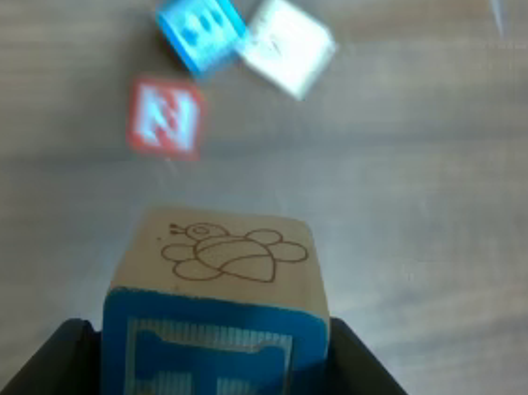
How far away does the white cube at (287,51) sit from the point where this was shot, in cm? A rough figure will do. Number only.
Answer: 26
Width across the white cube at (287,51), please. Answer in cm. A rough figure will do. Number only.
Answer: 4
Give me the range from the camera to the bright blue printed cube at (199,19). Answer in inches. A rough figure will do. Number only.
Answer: 10
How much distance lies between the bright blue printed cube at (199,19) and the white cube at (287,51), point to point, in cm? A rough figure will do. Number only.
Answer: 4
